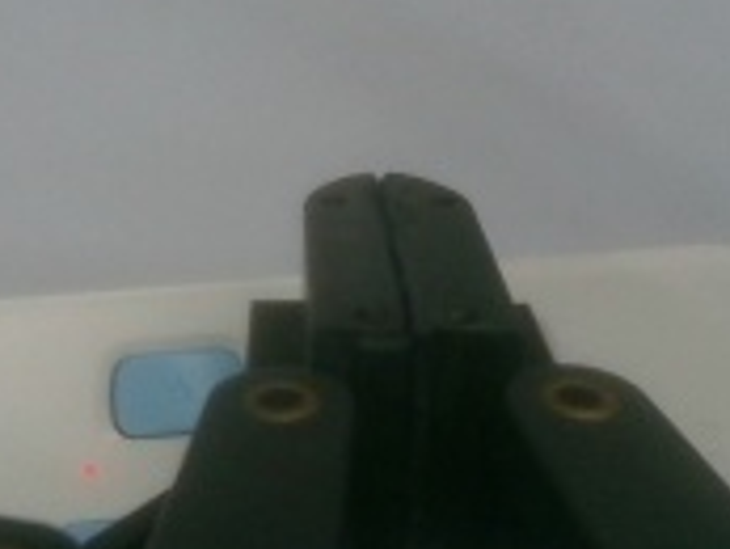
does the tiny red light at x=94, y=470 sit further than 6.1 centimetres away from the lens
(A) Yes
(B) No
A

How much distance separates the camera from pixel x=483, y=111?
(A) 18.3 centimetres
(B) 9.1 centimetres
A

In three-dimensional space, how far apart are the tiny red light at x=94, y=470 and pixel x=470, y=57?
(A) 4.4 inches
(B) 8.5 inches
A

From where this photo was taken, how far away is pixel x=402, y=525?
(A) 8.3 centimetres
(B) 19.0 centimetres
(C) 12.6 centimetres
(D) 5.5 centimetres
A

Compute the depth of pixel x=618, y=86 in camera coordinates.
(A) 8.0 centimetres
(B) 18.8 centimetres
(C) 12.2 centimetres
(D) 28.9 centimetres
B

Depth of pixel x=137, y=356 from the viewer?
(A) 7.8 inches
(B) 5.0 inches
B

